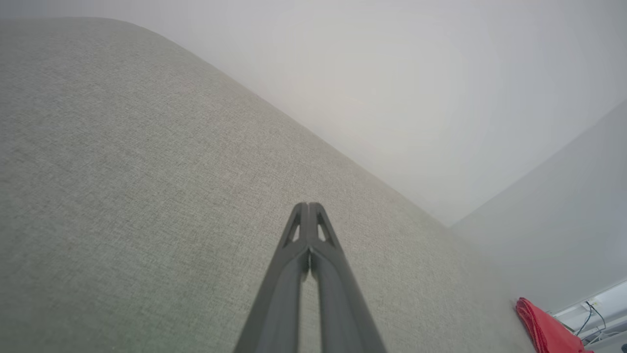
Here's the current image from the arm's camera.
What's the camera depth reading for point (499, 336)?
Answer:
33.3 cm
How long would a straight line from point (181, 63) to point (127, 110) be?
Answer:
18.0 cm
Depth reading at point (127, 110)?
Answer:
23.2 cm
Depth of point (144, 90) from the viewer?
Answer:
26.8 cm
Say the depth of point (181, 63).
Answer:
37.3 cm
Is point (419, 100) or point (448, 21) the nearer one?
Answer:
point (448, 21)
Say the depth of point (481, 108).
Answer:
60.5 cm
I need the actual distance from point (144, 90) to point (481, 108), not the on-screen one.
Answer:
70.9 cm
